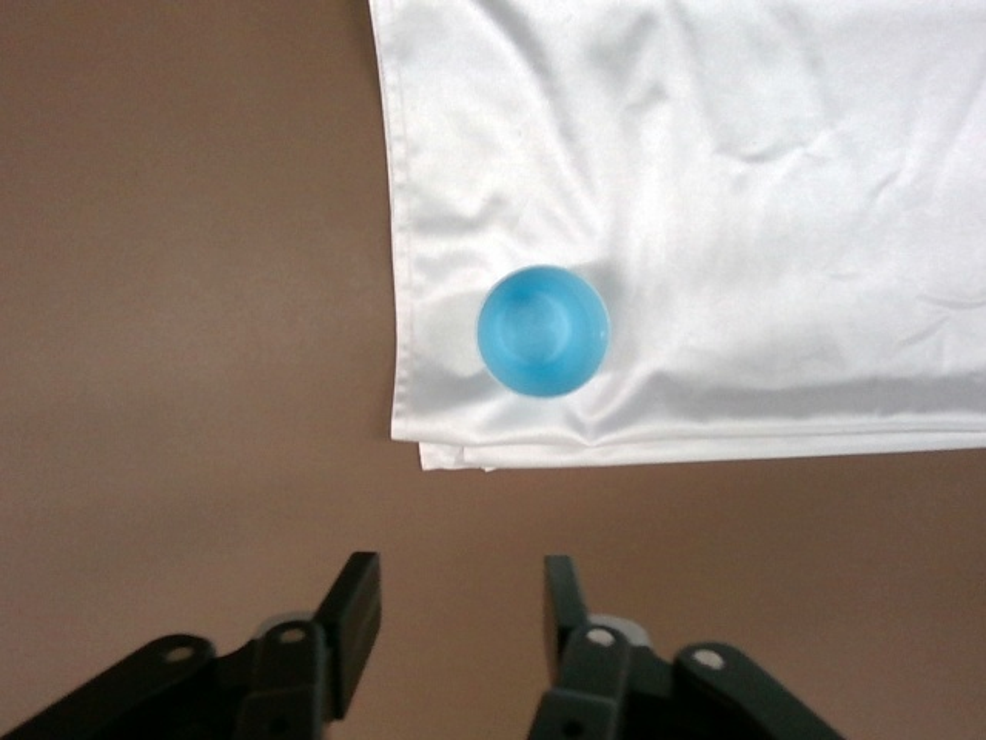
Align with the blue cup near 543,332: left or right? Right.
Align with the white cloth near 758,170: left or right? Right.
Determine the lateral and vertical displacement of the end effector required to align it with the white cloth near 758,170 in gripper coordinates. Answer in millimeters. 188 mm right and 181 mm up.
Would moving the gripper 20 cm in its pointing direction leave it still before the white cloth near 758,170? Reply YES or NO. YES.
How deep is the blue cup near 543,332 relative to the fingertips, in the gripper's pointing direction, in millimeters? ~233 mm.
